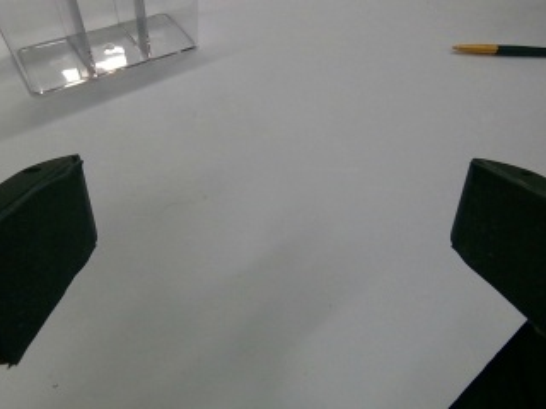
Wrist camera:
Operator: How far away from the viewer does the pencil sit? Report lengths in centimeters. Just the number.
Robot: 33.5
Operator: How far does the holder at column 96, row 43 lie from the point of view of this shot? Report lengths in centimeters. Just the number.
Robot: 23.1
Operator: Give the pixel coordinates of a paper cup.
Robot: not in frame
